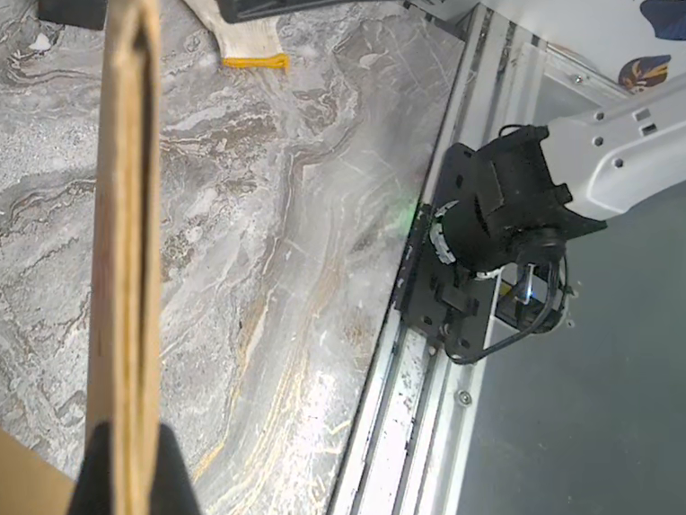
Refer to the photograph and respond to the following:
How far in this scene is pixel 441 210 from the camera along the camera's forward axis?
0.640m

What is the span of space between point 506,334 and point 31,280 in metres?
0.425

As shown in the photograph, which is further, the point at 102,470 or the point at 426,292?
the point at 426,292

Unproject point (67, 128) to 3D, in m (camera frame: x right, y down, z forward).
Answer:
(-0.246, -0.104, 0.504)

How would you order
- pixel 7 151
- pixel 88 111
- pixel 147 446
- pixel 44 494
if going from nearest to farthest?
pixel 147 446 → pixel 44 494 → pixel 7 151 → pixel 88 111

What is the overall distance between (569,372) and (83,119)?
0.485 m

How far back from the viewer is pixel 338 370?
1.840 ft

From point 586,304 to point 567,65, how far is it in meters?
0.282

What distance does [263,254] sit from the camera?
22.05 inches

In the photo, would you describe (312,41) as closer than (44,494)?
No

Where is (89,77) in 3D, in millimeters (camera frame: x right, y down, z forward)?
(-237, -157, 529)

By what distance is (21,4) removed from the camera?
51.7 cm

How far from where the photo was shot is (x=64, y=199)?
484 millimetres

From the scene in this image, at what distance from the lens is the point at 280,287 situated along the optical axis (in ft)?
1.832

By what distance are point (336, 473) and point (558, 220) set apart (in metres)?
0.246

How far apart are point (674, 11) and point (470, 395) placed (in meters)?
0.442

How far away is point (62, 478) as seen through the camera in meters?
0.431

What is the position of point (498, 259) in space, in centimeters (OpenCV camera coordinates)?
(11.9, -0.5, 58.3)

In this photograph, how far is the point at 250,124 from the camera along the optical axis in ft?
1.960

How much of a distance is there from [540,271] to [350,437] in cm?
20.2

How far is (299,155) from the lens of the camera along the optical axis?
61.1cm

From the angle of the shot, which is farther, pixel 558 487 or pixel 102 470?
pixel 558 487

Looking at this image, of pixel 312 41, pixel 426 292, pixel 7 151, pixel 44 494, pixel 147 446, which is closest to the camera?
pixel 147 446
